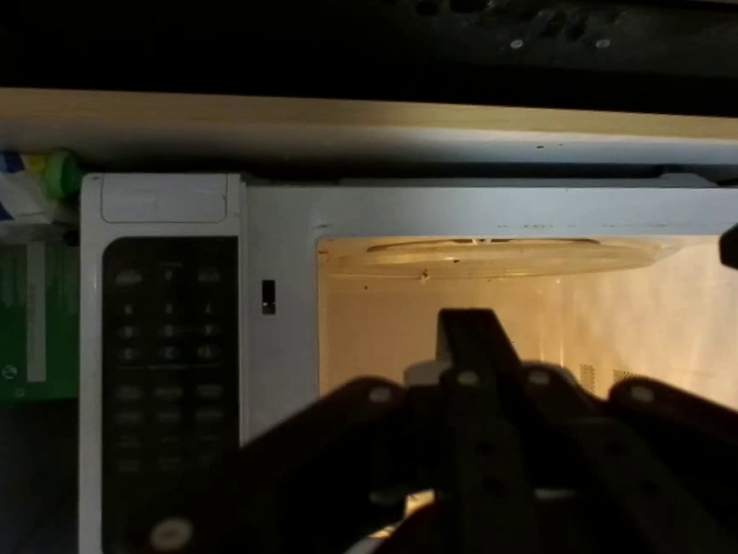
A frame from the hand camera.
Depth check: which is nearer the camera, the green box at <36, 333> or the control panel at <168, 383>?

The control panel is nearer the lens.

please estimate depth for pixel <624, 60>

It's about 45.6 cm away.

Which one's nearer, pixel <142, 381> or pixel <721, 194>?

Pixel <142, 381> is nearer.

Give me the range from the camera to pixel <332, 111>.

That's 37.4 cm.

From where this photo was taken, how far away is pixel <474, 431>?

Roughly 10.2 cm.

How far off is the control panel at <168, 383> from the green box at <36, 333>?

21.8 cm or so.

